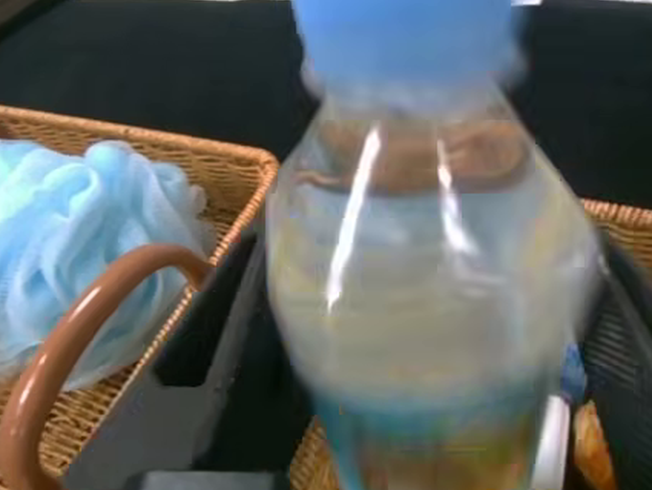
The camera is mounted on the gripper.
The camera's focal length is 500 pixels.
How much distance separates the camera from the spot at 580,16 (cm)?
About 42.6 centimeters
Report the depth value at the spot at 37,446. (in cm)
About 17.2 centimeters
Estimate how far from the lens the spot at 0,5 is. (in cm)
About 229.7 centimeters
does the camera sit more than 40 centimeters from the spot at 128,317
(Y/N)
N
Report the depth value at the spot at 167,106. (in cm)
About 49.8 centimeters
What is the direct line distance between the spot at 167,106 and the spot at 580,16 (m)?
About 0.392 meters
